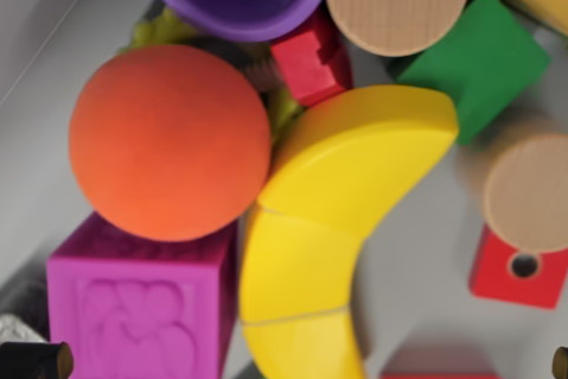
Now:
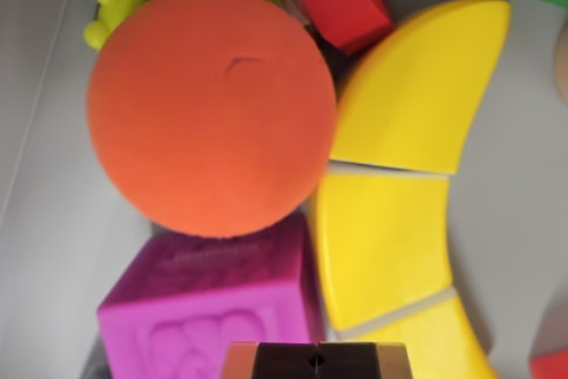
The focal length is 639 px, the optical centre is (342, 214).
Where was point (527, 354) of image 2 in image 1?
[378, 371]
